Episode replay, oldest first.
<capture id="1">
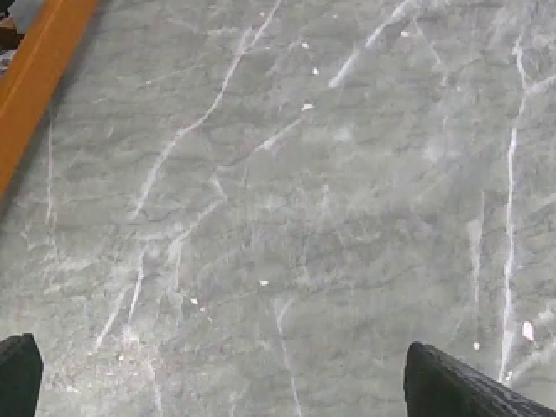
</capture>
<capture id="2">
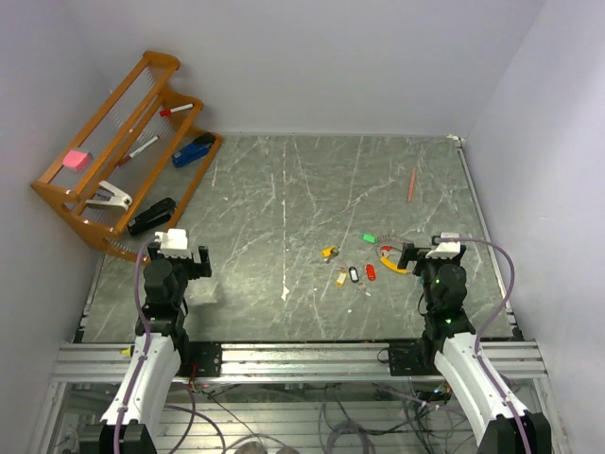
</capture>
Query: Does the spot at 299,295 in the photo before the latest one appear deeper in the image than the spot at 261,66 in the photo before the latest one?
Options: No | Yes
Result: No
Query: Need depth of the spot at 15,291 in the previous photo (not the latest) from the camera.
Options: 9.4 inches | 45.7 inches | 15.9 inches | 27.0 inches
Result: 9.4 inches
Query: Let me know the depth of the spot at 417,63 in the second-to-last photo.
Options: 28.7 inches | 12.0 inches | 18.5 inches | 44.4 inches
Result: 12.0 inches
